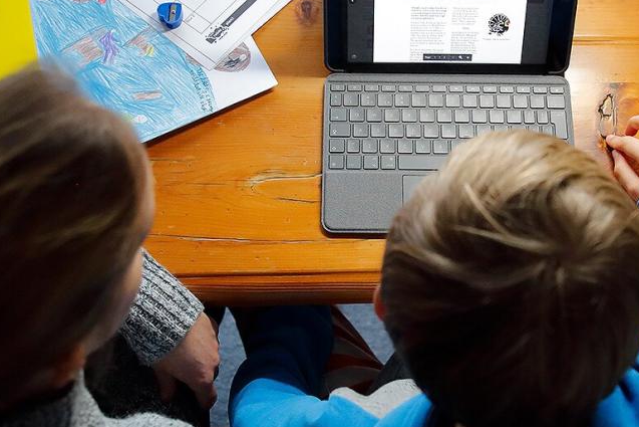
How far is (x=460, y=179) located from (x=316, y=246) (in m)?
0.32

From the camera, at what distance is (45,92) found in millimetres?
668

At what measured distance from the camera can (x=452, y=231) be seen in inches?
26.1

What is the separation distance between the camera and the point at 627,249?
66 centimetres

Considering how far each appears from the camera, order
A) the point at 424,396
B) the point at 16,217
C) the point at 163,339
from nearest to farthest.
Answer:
the point at 16,217, the point at 424,396, the point at 163,339

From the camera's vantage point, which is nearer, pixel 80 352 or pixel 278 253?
pixel 80 352

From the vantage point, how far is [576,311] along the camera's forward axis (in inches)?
25.1

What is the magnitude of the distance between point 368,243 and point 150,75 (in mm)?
305

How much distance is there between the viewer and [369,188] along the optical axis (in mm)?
1011

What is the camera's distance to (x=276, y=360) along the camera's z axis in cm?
106

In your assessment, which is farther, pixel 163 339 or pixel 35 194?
pixel 163 339

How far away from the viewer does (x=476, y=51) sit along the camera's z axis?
1060 mm

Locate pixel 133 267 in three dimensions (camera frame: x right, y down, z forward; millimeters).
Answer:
(-146, 43, 749)

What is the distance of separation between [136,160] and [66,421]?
0.20 metres

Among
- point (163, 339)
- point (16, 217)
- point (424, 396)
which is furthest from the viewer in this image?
point (163, 339)

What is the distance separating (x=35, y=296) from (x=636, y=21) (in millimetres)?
795

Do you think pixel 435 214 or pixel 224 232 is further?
pixel 224 232

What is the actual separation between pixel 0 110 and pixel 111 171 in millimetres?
84

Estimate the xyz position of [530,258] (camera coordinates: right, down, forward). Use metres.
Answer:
(0.14, 0.03, 0.64)

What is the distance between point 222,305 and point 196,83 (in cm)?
24

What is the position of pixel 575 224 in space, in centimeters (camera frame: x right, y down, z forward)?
(17, 1, 66)

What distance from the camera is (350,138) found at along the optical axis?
103cm

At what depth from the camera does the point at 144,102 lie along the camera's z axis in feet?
3.42
